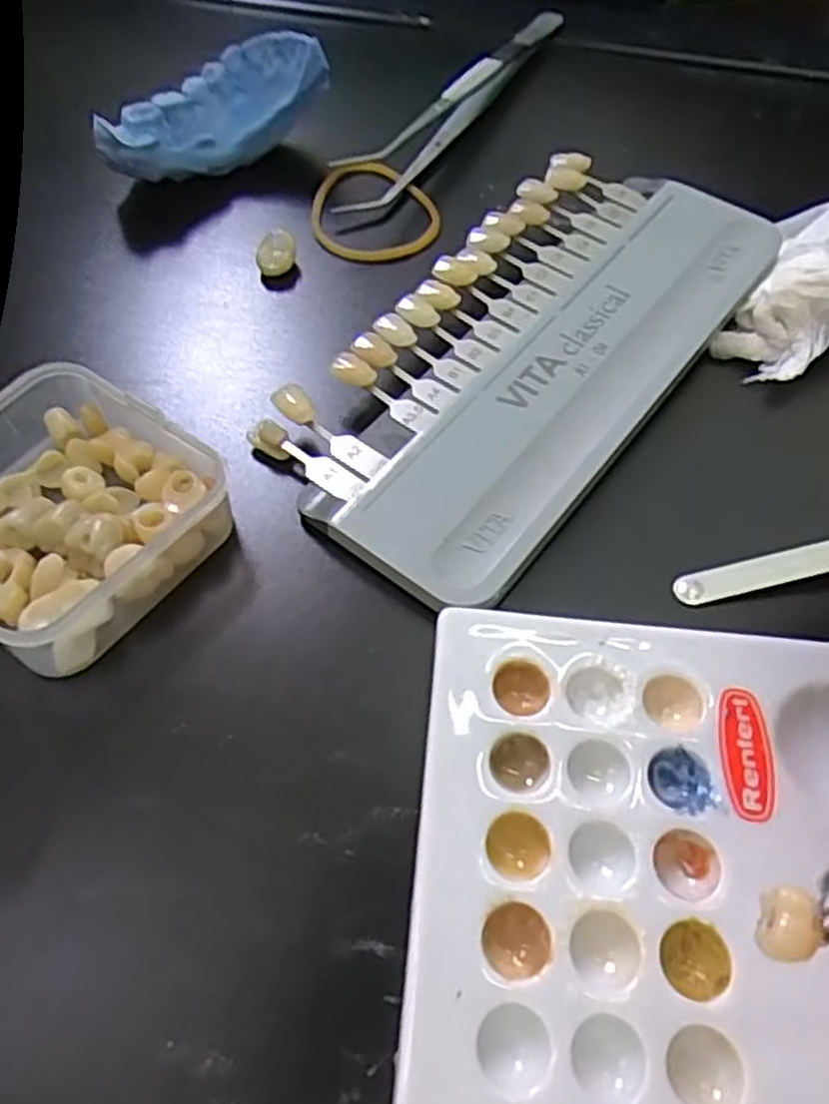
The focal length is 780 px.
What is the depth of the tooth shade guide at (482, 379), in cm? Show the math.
Edges: (679, 182), (367, 566)
Real size ≈ 12.4 cm
Size in the image = √((679 − 367)² + (566 − 182)²) = 495 px
Depth = focal length × real size / size in the image = 780 × 12.4 / 495 = 19.5 cm
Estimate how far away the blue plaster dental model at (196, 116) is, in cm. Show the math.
Edges: (109, 165), (326, 57)
Real size ≈ 7.3 cm
Size in the image = √((326 − 109)² + (165 − 57)²) = 242 px
Depth = focal length × real size / size in the image = 780 × 7.3 / 242 = 23.5 cm
